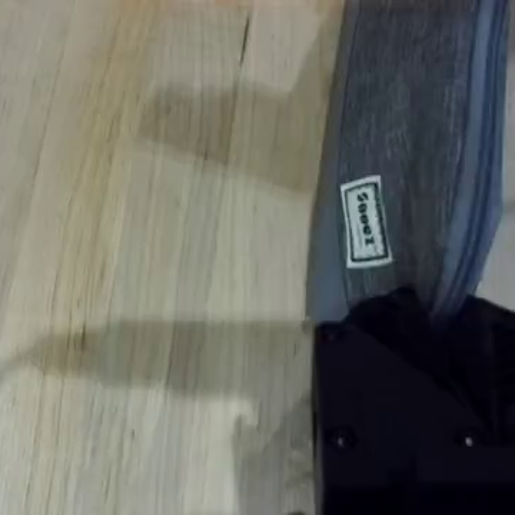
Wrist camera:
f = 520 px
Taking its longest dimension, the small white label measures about 3.7 centimetres.
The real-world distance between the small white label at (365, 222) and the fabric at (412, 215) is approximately 2.2 centimetres.
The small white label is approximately 1.7 centimetres in width.
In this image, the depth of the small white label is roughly 21.3 centimetres.
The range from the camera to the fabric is 19.8 centimetres.
